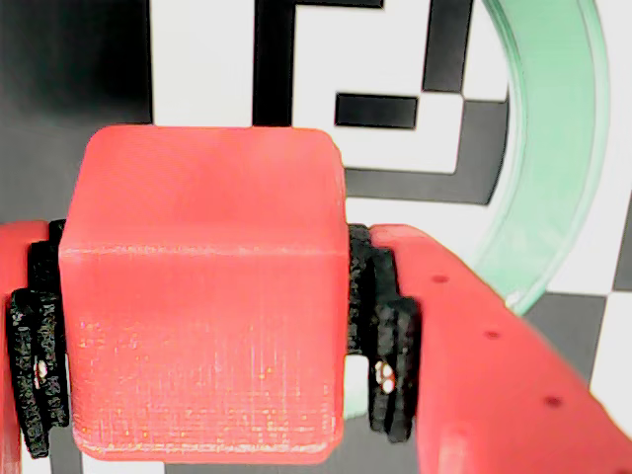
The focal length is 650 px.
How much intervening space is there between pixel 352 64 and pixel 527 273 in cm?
2.3

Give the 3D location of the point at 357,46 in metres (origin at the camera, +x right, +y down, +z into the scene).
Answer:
(0.001, -0.014, 0.048)

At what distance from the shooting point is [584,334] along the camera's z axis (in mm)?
59

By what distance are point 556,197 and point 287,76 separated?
24 mm

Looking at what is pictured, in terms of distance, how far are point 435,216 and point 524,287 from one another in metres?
0.011

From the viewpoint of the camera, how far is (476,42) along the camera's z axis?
0.048m

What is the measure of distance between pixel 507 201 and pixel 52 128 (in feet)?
0.125

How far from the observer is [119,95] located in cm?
5.0

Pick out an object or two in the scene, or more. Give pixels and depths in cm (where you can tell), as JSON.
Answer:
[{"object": "red cube", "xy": [202, 296]}, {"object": "green circle", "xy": [554, 158], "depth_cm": 5.1}]

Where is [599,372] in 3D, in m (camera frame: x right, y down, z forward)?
(0.025, 0.013, 0.061)

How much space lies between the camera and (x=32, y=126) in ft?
0.170

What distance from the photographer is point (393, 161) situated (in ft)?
0.171

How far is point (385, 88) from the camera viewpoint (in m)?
0.050

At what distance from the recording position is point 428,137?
51 millimetres

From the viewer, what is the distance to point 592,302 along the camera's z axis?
5.8 cm
